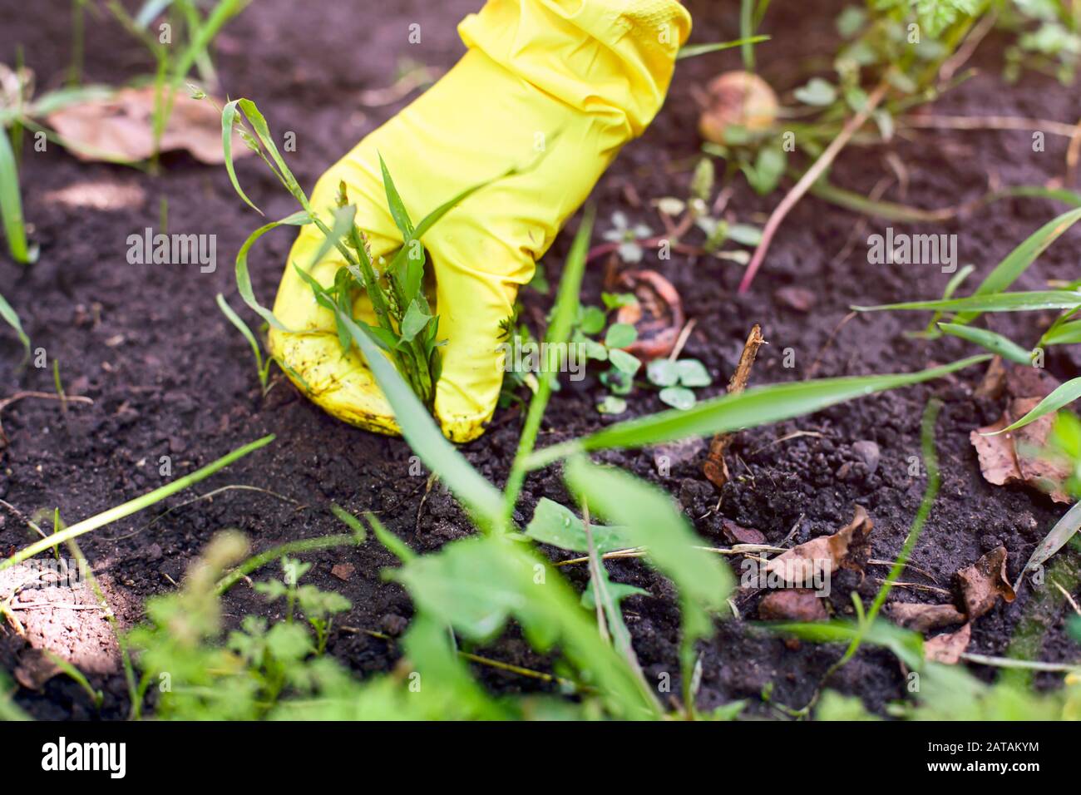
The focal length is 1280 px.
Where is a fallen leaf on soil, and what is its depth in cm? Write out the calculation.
Location: (135, 126)
Edge pixels: (49, 122), (239, 137)
Size in the image = √((239 - 49)² + (137 - 122)²) = 191 px
Actual size ≈ 8.7 cm
Distance from the camera = focal length · actual size / size in the image = 1280 · 8.7 / 191 = 58.3 cm
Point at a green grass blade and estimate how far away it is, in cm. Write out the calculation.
Location: (742, 409)
Edge pixels: (529, 461), (989, 357)
Size in the image = √((989 - 529)² + (461 - 357)²) = 472 px
Actual size ≈ 13.9 cm
Distance from the camera = focal length · actual size / size in the image = 1280 · 13.9 / 472 = 37.7 cm
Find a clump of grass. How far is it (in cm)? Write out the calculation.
Location: (360, 267)
Edge pixels: (224, 110), (440, 369)
Size in the image = √((440 - 224)² + (369 - 110)²) = 337 px
Actual size ≈ 11.5 cm
Distance from the camera = focal length · actual size / size in the image = 1280 · 11.5 / 337 = 43.7 cm
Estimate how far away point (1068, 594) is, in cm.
43.5
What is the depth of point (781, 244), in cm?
55.4
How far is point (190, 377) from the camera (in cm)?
50.0
